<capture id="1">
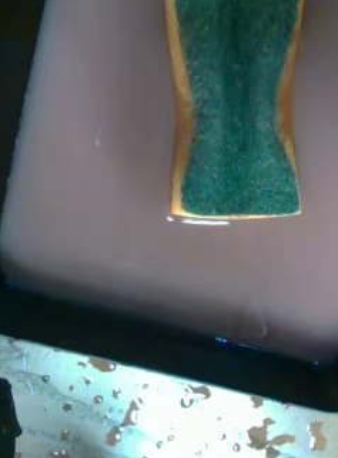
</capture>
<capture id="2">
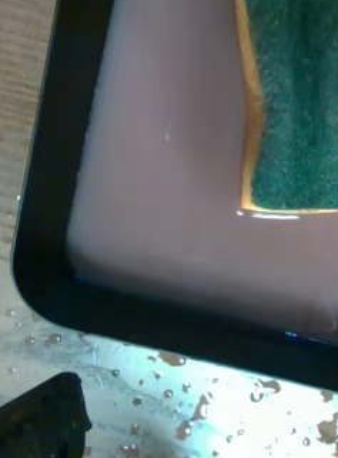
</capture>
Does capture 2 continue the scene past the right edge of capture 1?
no
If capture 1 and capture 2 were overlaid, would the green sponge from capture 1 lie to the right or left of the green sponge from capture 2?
left
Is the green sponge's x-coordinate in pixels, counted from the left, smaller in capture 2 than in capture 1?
no
